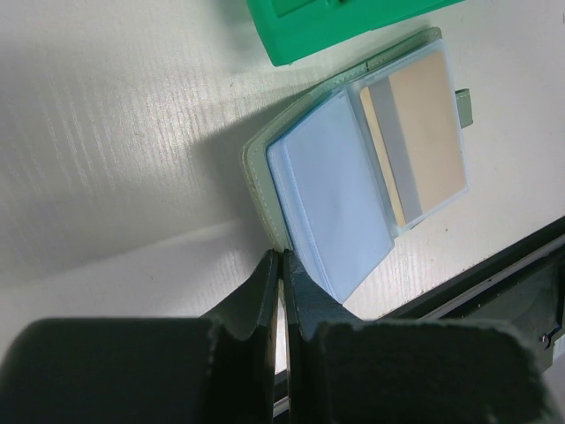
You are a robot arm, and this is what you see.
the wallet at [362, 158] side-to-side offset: 4.0 centimetres to the right
